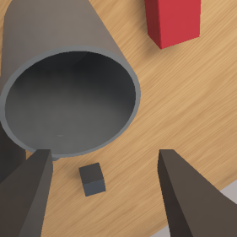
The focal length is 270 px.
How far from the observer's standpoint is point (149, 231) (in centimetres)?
55.1

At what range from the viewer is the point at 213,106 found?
0.35m

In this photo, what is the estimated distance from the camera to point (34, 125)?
6.94 inches

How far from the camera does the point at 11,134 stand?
14.8cm

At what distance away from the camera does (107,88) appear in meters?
0.20

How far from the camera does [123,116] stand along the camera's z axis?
0.569 feet

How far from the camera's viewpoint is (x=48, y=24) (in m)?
0.14
